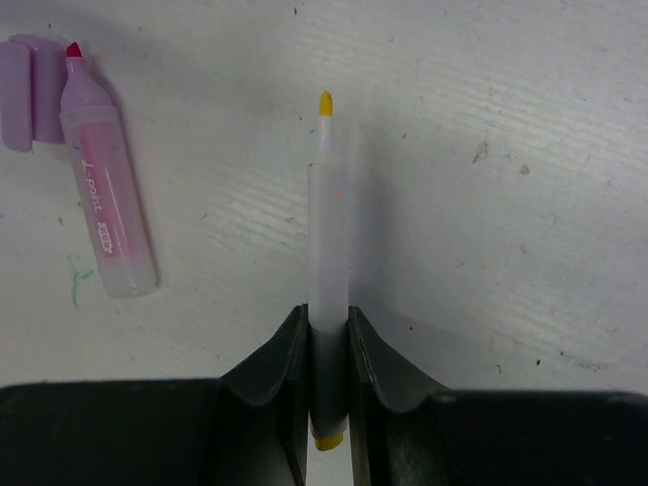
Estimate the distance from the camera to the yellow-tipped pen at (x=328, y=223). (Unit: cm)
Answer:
11.9 cm
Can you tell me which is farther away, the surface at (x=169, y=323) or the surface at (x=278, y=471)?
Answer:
the surface at (x=169, y=323)
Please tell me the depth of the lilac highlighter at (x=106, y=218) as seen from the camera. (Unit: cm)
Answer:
15.9 cm
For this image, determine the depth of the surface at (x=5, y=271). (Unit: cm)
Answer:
20.0 cm
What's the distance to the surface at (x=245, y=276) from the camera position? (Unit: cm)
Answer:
16.4 cm
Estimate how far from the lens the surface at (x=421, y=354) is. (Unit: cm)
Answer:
15.2 cm
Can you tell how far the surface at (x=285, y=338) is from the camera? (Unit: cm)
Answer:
10.6 cm
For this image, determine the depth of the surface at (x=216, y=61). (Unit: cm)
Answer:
14.7 cm
